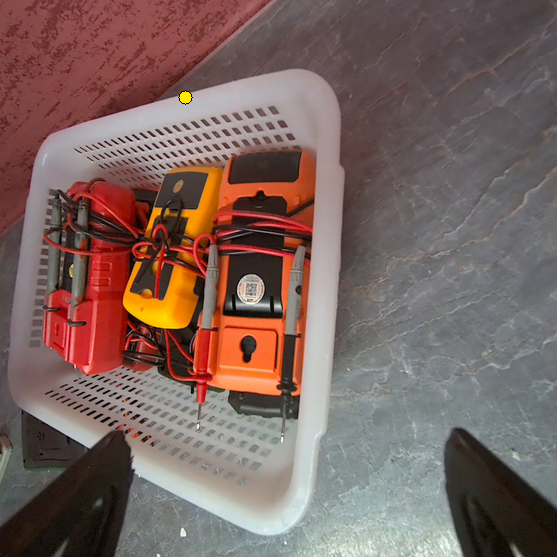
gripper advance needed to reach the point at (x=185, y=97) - 0.211 metres.
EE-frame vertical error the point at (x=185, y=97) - 0.084 metres up.
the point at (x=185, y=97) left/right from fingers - 0.076 metres left.
